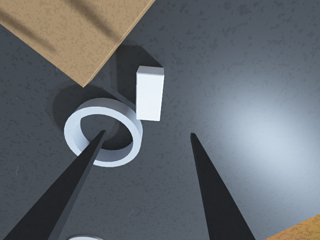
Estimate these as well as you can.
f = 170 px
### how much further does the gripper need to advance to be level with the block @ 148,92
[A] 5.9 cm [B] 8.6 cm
A

